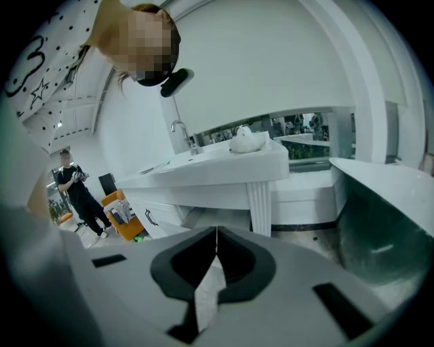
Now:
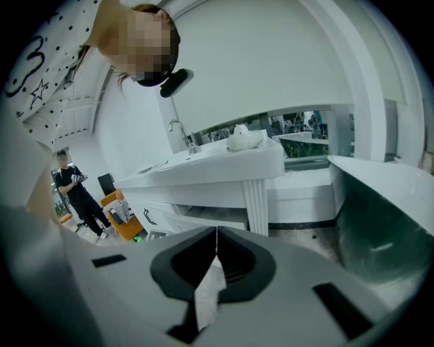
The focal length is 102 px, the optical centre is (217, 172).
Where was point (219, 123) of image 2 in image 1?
[221, 124]
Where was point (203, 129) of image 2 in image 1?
[205, 130]
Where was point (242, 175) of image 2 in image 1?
[247, 177]
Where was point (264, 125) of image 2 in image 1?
[266, 127]
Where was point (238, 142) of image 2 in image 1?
[241, 144]
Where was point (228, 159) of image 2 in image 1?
[232, 161]
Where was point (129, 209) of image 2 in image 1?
[130, 209]
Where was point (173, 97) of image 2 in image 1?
[175, 98]
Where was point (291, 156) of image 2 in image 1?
[292, 157]
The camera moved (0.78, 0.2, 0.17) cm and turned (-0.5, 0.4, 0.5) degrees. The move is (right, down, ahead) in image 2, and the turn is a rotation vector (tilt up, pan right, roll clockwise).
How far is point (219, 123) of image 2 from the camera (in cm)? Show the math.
In image 1: (221, 124)
Lens distortion: small
Without the rotation = (221, 124) rotated by (0.5, -0.4, -0.5) degrees = (220, 123)
Shift in x = 220 - 219 = 1 px, too small to triangulate
Estimated depth ≈ 82.1 cm
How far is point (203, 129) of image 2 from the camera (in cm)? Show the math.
In image 1: (205, 130)
Lens distortion: small
Without the rotation = (205, 130) rotated by (0.5, -0.4, -0.5) degrees = (204, 129)
Shift in x = 204 - 203 = 1 px, too small to triangulate
Estimated depth ≈ 89.7 cm
